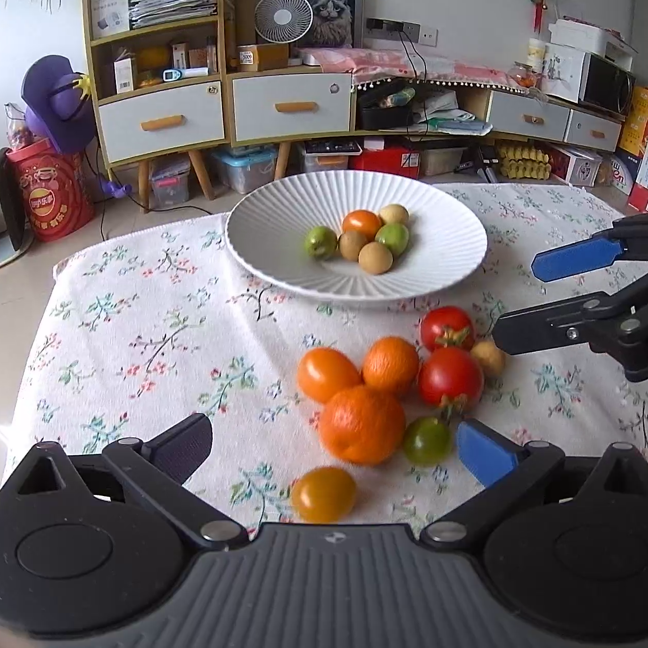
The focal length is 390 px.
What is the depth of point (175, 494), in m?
0.070
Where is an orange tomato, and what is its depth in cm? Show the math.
Pixel: (328, 374)
Edge pixels: (298, 387), (350, 359)
Span in pixels = √((350 − 298)² + (387 − 359)²) = 59 px
Real span ≈ 3.3 cm
Distance from the camera = focal length × real span / span in pixels = 390 × 3.3 / 59 = 21.8 cm
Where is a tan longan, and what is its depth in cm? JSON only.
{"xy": [489, 359], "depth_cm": 22.2}
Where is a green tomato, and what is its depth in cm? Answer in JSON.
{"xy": [426, 440], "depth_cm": 18.1}
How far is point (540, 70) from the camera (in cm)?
125.3
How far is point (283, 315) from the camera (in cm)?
27.0
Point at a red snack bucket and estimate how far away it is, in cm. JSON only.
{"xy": [55, 194], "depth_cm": 90.7}
